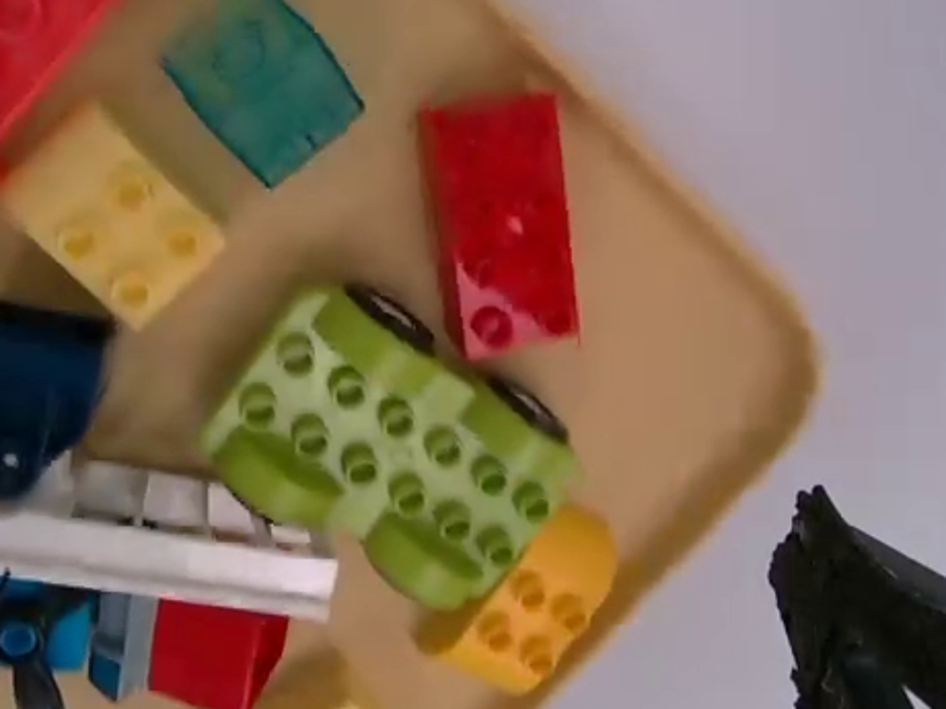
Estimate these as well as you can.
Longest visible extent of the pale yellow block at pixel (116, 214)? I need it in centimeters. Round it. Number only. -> 5
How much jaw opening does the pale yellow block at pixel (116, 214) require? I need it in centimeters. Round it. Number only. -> 3
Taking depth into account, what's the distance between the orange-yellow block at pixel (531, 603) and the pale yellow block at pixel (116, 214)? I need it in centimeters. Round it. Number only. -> 16
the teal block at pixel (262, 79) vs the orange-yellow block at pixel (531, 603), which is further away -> orange-yellow block
